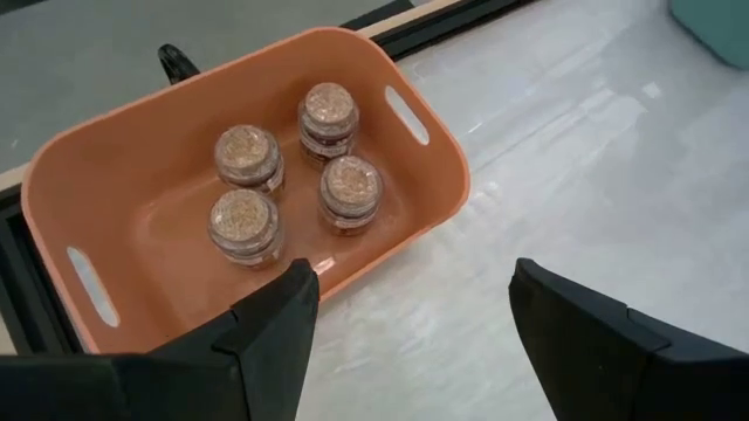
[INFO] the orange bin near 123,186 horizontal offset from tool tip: Left 17 centimeters.
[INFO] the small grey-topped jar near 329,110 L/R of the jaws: Left.
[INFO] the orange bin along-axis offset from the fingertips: 13 centimeters.
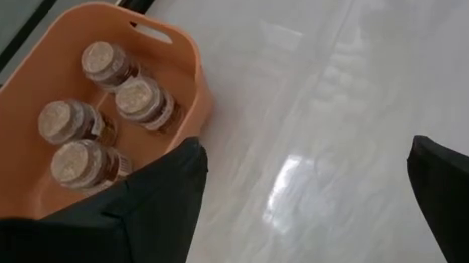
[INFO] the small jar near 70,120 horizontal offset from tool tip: Left 18 centimeters.
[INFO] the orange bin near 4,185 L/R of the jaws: Left.
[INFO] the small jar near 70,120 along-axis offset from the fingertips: 14 centimeters.
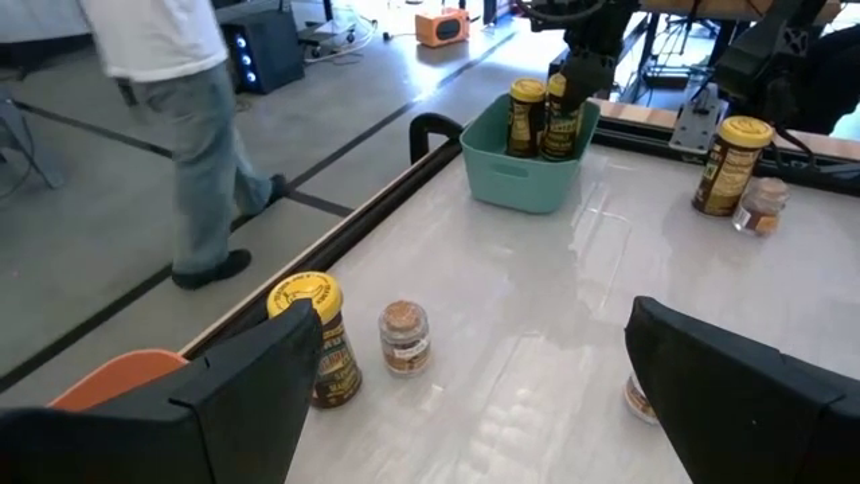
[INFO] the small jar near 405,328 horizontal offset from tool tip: Left 3 centimeters.
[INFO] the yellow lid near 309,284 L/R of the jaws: Left.
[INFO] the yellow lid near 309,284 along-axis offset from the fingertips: 18 centimeters.
